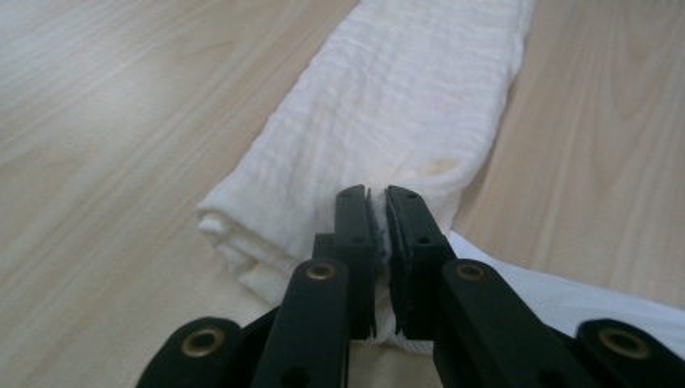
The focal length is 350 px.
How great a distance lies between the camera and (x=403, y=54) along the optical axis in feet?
0.52

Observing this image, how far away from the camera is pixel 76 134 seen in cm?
13.5

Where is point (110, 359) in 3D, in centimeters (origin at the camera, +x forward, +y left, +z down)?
(9.9, 6.6, 4.7)

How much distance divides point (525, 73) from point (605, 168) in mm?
55

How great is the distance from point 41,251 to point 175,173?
47 millimetres

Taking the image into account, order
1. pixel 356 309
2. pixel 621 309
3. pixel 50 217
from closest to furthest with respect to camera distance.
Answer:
1. pixel 356 309
2. pixel 621 309
3. pixel 50 217

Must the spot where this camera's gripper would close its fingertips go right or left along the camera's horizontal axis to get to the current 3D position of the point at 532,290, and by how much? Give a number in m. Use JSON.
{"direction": "right", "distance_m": 0.042}

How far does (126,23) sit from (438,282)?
0.613 feet

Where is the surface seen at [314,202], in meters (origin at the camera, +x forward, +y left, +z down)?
(0.104, 0.008, 0.003)

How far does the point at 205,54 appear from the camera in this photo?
160 millimetres

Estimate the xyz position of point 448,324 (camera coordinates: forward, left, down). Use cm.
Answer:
(6.9, -2.1, 2.6)

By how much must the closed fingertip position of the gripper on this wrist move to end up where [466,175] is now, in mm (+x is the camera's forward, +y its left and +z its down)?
(4, -32, -14)

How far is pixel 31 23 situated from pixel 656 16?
0.32m

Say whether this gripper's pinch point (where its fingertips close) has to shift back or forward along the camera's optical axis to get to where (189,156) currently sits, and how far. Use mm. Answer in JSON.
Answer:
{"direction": "forward", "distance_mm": 19}

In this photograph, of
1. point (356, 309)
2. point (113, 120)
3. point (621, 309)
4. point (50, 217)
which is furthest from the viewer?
point (113, 120)

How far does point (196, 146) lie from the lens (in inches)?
5.32

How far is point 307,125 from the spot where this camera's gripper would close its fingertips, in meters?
0.04

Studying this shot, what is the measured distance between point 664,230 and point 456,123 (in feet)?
0.28

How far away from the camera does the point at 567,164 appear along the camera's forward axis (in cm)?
13.8

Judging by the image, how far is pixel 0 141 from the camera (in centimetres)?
13.2

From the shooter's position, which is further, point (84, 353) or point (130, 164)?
point (130, 164)

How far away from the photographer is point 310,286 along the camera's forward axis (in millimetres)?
66

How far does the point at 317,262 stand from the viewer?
73 millimetres

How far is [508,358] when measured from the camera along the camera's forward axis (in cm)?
4.9

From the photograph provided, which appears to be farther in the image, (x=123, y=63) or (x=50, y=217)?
(x=123, y=63)

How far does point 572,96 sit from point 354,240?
13.9 cm

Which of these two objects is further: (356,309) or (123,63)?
(123,63)
